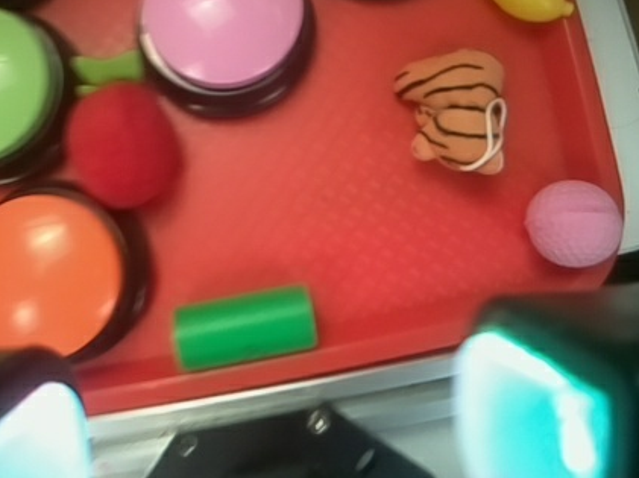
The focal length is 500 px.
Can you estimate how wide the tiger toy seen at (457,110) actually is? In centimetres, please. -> About 4.4 centimetres
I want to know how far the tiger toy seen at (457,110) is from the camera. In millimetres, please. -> About 238 millimetres
